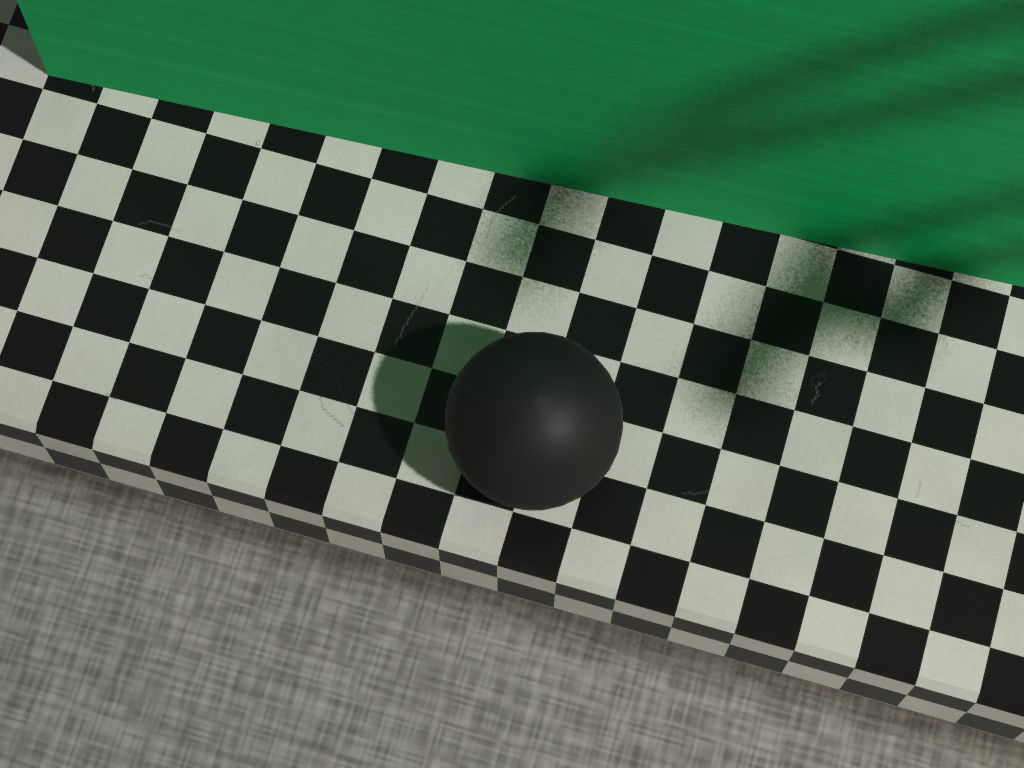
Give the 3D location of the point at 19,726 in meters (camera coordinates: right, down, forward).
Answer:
(-0.273, 0.190, 1.277)

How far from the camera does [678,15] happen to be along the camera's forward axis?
0.467 m

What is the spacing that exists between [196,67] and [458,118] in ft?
0.210

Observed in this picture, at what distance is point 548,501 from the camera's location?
51.2 centimetres

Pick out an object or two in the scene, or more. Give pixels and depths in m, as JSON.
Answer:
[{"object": "ball", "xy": [533, 421], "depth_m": 0.501}]

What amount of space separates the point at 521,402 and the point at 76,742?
833 mm

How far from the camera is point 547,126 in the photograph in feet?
1.742

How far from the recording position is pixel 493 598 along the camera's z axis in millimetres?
1301

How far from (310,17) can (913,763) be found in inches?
33.92

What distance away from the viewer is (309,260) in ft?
1.823

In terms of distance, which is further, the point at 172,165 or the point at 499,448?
the point at 172,165

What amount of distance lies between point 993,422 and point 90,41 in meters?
0.232

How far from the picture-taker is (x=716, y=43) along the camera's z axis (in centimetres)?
47.4

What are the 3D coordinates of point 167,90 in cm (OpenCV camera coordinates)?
(-8.4, -7.2, 56.2)

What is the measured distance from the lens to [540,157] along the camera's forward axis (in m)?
0.548

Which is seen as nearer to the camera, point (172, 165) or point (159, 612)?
point (172, 165)

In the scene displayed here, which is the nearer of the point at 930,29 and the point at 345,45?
the point at 930,29

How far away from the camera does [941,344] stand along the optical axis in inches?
21.63
